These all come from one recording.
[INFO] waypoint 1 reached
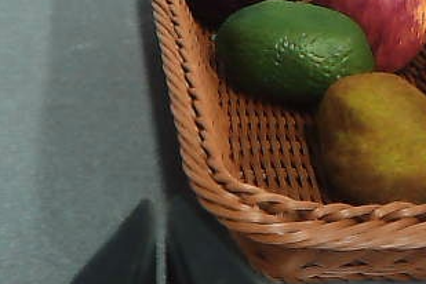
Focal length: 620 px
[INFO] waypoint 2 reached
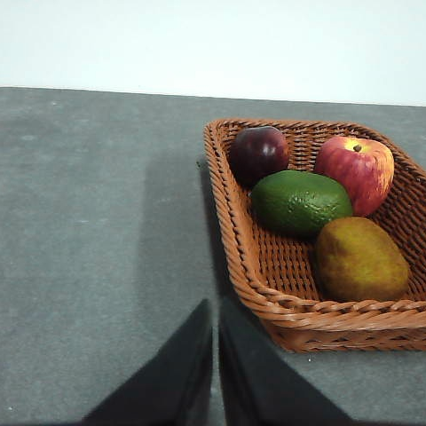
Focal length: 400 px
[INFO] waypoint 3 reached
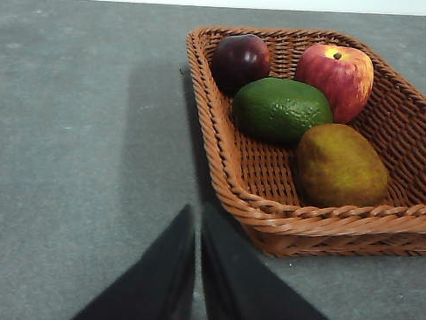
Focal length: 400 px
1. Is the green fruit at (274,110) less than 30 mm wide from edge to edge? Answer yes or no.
No.
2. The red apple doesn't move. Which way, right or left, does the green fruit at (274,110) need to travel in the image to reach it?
Right.
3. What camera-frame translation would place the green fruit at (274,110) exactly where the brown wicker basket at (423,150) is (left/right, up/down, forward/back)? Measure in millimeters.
112 mm to the right, 31 mm down and 17 mm back.
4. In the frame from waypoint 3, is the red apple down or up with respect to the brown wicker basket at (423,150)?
Up.
